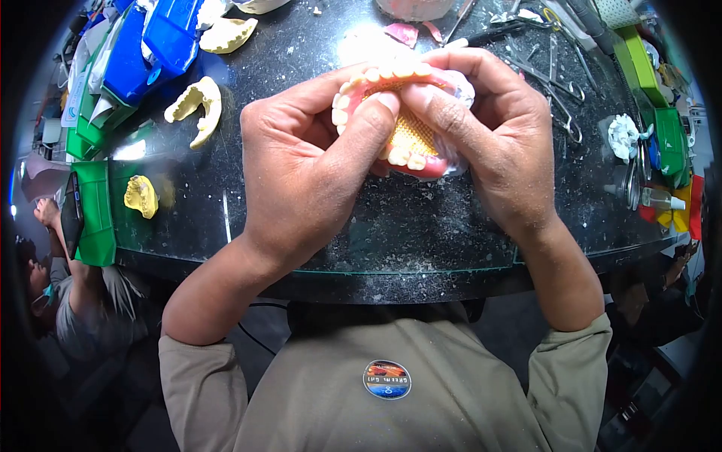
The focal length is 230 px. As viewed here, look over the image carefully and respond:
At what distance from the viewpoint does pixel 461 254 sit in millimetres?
198

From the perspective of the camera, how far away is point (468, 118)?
94 mm

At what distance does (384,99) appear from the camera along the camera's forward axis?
0.338 feet

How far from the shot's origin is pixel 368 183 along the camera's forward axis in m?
0.185

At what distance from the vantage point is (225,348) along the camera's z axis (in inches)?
7.43

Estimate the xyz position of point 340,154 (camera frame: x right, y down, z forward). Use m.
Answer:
(-0.011, -0.026, 0.090)

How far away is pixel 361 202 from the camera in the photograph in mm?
188

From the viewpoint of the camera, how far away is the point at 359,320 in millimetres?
288

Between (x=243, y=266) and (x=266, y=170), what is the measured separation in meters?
0.064

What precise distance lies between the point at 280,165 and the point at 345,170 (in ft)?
0.093

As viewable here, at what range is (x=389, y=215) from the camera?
191mm

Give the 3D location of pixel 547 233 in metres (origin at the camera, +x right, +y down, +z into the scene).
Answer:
(0.116, 0.008, 0.116)

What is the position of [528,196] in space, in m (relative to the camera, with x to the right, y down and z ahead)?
(0.084, -0.013, 0.100)

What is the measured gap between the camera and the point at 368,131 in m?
0.091

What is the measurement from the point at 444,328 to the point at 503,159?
9.56 inches
